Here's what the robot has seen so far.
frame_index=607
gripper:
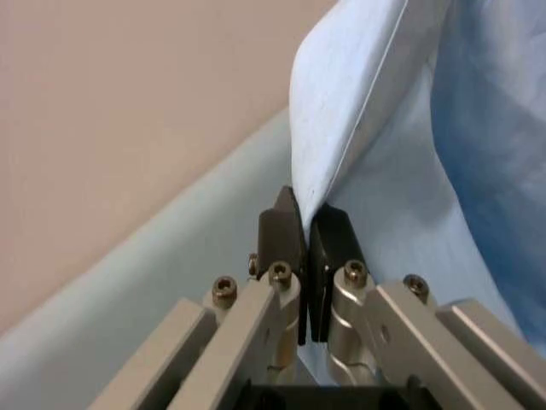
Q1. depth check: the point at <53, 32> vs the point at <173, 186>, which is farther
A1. the point at <173, 186>

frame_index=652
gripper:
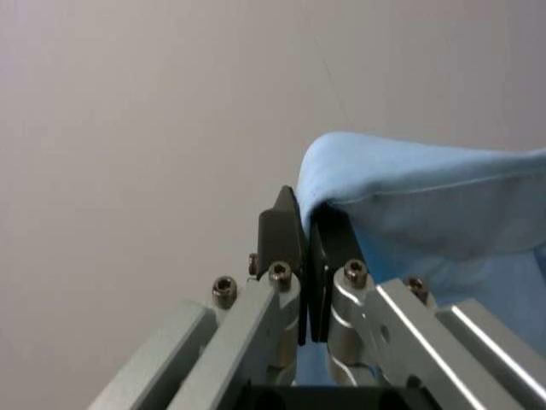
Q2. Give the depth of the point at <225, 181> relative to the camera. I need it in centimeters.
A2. approx. 72.2 centimetres

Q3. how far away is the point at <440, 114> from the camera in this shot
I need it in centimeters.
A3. approx. 63.4 centimetres

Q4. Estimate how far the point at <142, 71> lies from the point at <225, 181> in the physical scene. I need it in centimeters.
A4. approx. 29.2 centimetres

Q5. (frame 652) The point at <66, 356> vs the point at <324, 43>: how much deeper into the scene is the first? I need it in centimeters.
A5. approx. 23.1 centimetres

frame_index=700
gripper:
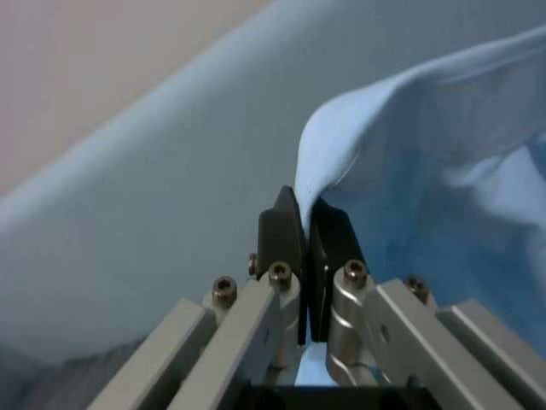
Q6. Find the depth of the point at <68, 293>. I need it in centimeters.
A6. approx. 67.7 centimetres

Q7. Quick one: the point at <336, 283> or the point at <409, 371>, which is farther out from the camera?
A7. the point at <336, 283>

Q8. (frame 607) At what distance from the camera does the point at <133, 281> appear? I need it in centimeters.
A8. approx. 53.9 centimetres

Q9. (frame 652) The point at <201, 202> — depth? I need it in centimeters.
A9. approx. 73.9 centimetres

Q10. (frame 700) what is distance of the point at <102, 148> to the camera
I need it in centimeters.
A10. approx. 51.2 centimetres

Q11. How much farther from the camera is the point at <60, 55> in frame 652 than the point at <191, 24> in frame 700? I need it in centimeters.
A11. 18.9 centimetres

